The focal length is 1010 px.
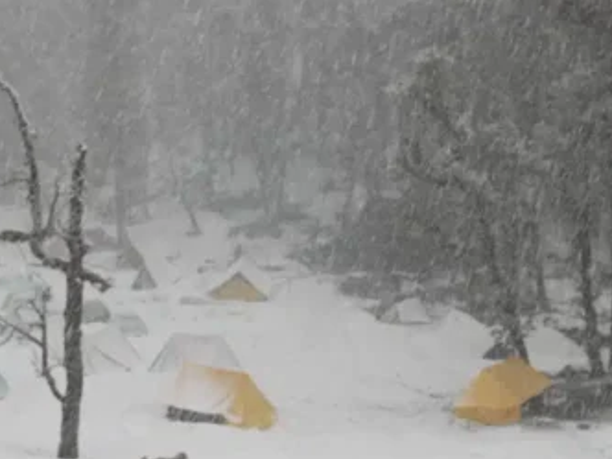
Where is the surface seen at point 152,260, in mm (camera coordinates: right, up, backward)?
(-6559, -1335, -42980)

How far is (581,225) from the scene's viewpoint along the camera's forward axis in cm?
2220

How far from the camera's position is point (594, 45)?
20418mm

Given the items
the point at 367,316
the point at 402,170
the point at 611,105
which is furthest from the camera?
the point at 367,316

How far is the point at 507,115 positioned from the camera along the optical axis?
81.3 feet

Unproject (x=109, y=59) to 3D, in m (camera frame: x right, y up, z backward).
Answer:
(-8.60, 7.43, -44.20)

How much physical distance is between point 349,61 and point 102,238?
13.6 meters

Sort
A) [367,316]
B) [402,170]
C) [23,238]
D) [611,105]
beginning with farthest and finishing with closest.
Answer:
[367,316] → [402,170] → [611,105] → [23,238]

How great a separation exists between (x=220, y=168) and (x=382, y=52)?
58.6 ft

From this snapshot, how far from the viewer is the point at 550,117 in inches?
930

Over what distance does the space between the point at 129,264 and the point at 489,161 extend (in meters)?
21.4

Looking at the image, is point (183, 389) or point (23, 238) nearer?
point (23, 238)

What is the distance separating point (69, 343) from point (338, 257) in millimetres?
26663

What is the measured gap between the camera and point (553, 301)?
109 ft

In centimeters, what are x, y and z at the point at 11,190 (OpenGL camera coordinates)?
(-1527, 201, -5228)

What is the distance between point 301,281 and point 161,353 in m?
15.2

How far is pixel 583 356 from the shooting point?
2691 centimetres

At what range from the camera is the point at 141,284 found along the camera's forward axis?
36.6 metres

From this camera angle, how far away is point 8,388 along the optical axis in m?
20.6

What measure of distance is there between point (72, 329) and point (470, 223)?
407 inches

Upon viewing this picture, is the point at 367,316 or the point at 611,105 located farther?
the point at 367,316

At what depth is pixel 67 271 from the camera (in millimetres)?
13817

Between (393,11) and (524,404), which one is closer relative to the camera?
(524,404)
